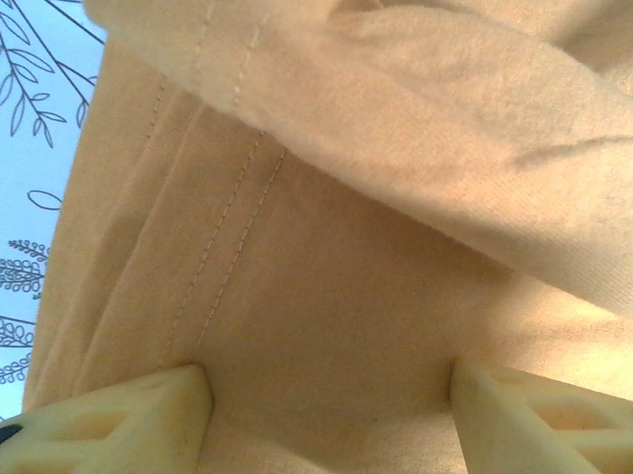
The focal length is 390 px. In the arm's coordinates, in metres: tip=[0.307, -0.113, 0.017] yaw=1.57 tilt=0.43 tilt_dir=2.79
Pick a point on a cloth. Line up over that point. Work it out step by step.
Cloth: pixel (328, 199)
Spot straight below the gripper: (327, 378)
Offset right in the image ≈ 0.000 m
Offset up in the image ≈ 0.043 m
Image right, in the arm's axes = (cos(yaw), sin(yaw)) = (cos(1.57), sin(1.57)) = (0.001, 1.000)
Image up, in the arm's axes = (-sin(yaw), cos(yaw)) = (-1.000, 0.001)
Move = offset right × image right + offset up × image up = 0.000 × (0.001, 1.000) + 0.043 × (-1.000, 0.001) = (-0.043, 0.000) m
Target = tip + move = (0.307, -0.113) + (-0.043, 0.000) = (0.264, -0.113) m
Distance to move = √((-0.043)² + 0.000²) = 0.043 m
Lined up to begin with (within 0.02 m)? 0.043 ≥ 0.02, so no
